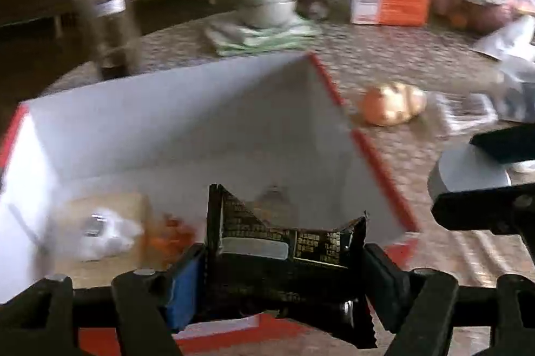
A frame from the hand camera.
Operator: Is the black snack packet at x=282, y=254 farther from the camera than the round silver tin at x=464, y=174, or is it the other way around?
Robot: I'd go with the round silver tin.
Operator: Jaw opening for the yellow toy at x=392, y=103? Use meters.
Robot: About 0.047 meters.
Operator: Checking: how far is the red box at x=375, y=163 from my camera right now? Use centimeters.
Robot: Close to 25.9 centimeters.
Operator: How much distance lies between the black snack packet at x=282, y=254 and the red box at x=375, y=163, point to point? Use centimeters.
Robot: Just about 14.3 centimeters.
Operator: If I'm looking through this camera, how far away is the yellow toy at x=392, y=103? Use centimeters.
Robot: 42.2 centimeters or so.
